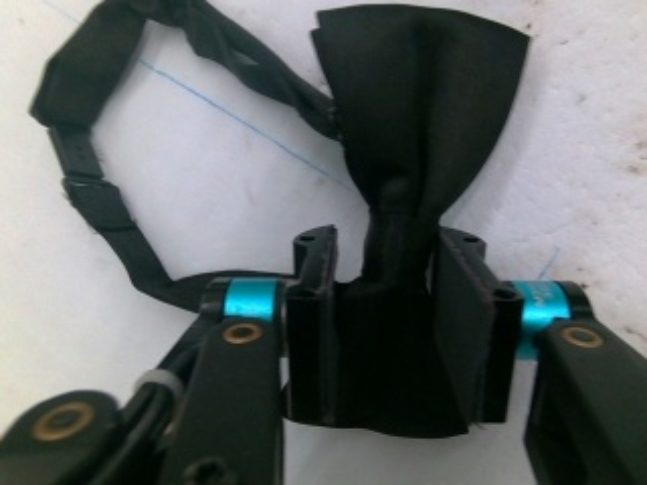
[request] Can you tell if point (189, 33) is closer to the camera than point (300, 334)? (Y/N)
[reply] N
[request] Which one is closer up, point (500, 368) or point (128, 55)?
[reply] point (500, 368)
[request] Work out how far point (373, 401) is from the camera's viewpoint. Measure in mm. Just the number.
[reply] 92
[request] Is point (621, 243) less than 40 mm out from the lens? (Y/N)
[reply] N
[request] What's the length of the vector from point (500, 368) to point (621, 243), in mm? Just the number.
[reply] 53
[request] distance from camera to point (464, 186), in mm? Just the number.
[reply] 97
